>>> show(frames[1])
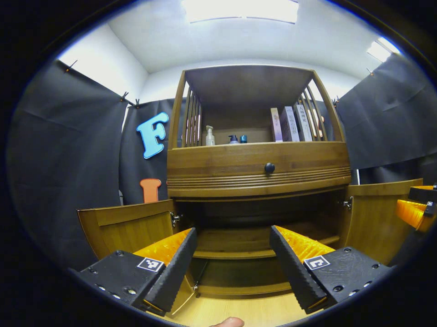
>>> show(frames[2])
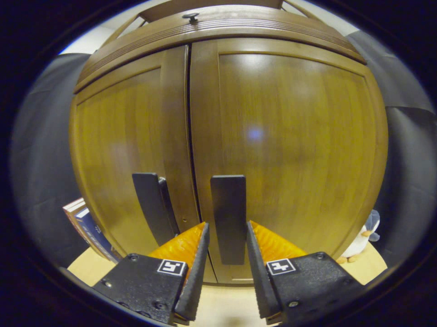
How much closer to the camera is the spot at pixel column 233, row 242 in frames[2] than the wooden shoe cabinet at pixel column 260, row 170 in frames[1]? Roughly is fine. 206 mm
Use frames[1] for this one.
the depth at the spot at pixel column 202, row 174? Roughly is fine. 360 mm
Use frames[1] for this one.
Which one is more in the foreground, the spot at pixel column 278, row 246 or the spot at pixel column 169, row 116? the spot at pixel column 278, row 246
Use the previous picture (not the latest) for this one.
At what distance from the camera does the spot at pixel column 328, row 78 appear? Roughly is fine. 1150 mm
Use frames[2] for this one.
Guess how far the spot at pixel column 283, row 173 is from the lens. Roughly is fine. 132 mm
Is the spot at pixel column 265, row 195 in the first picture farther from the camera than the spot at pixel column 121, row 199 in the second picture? yes
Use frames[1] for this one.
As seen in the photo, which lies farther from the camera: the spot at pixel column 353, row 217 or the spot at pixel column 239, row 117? the spot at pixel column 239, row 117
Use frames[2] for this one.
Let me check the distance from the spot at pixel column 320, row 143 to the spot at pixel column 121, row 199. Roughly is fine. 261 mm
